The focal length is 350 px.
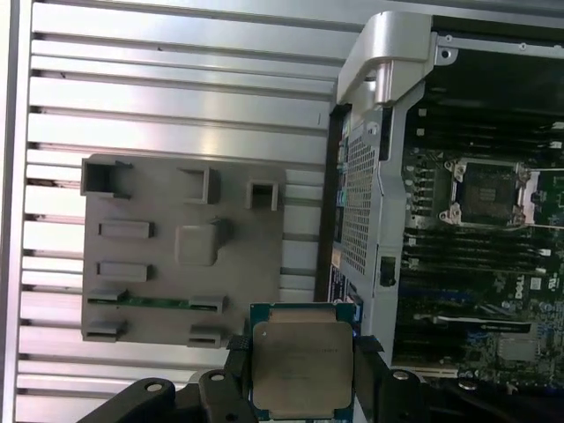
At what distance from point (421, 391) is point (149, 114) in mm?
377

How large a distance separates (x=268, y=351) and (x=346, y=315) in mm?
37

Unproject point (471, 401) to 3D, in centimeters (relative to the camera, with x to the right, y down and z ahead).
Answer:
(5.3, 5.2, 9.6)

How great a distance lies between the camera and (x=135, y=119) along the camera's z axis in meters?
0.384

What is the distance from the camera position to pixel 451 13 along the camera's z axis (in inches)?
15.47

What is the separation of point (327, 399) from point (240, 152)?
0.293 m

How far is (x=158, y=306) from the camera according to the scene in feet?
1.202

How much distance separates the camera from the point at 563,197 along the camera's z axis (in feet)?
1.270

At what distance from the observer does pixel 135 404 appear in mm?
90

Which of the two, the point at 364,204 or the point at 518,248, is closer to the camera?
the point at 364,204

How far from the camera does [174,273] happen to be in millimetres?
386

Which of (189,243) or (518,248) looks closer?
(189,243)

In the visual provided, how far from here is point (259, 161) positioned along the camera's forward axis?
0.391m

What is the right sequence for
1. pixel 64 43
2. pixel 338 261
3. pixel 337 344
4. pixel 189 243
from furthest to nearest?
pixel 64 43
pixel 338 261
pixel 189 243
pixel 337 344

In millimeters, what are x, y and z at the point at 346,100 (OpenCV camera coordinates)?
(60, -107, 321)

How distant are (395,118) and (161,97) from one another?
263mm

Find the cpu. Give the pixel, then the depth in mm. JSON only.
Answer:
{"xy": [301, 365], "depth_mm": 143}

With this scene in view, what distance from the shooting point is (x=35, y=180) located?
0.385m
